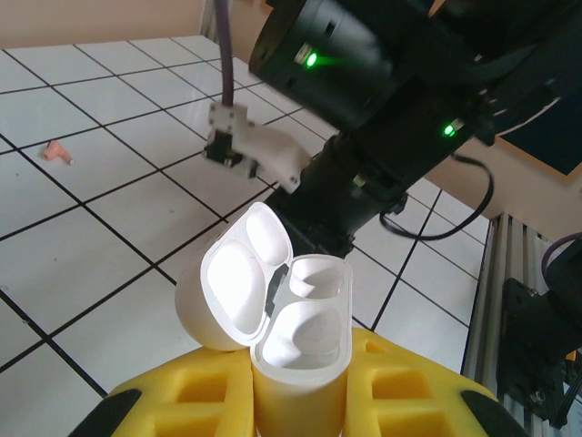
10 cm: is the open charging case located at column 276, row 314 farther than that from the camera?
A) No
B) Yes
A
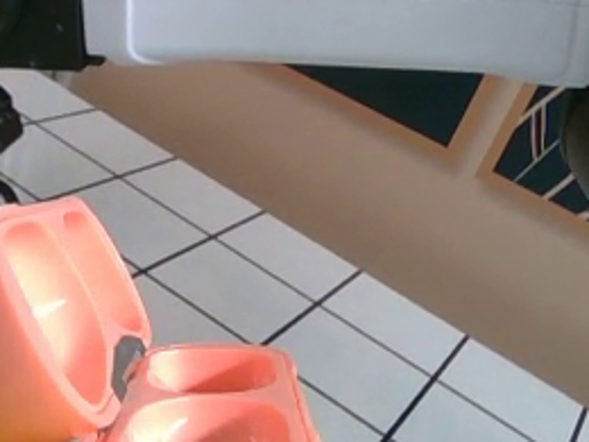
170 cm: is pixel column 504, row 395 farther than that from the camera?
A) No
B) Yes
A
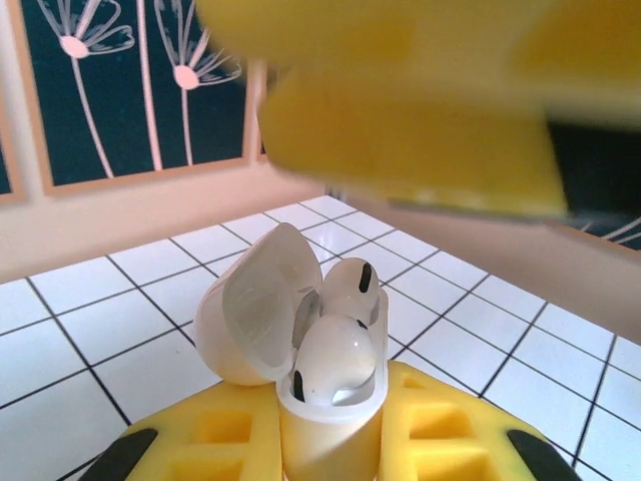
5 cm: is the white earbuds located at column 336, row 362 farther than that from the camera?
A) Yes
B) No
A
